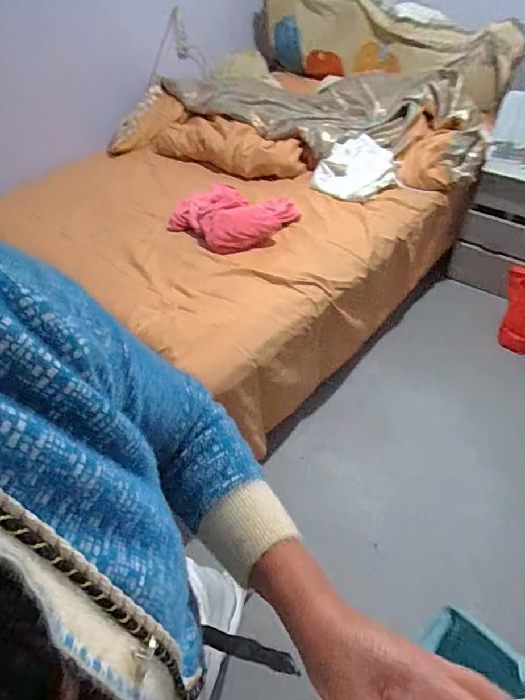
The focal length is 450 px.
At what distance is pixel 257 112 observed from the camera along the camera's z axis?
1.934 meters

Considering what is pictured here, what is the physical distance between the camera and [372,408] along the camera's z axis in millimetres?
1835

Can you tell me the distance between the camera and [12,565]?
186mm

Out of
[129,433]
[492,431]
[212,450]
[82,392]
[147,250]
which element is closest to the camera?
[82,392]

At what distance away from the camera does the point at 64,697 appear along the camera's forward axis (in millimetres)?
201

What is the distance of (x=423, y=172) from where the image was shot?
1666 millimetres

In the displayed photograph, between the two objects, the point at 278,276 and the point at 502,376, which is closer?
the point at 278,276

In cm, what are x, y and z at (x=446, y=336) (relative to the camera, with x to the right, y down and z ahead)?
(81.6, -5.9, 200.9)

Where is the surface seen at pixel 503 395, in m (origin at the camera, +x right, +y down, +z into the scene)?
(0.979, 0.183, 1.844)

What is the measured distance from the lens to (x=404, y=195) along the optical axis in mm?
1615

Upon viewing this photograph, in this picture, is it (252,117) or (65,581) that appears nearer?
(65,581)

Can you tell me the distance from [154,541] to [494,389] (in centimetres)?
187.8

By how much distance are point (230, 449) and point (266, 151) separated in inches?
63.32

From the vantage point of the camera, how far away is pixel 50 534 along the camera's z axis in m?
0.215

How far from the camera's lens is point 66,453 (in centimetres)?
22.6

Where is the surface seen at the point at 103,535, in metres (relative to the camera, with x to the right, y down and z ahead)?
(-0.085, 0.099, 0.243)

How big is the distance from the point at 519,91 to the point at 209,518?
1737 millimetres

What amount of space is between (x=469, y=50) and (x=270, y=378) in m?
1.385

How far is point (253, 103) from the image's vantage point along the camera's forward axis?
192.4 centimetres

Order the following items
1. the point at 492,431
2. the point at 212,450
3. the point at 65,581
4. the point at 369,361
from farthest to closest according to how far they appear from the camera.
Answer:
the point at 369,361
the point at 492,431
the point at 212,450
the point at 65,581

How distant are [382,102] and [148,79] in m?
1.089

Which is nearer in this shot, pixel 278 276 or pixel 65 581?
pixel 65 581

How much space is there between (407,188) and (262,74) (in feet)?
3.802
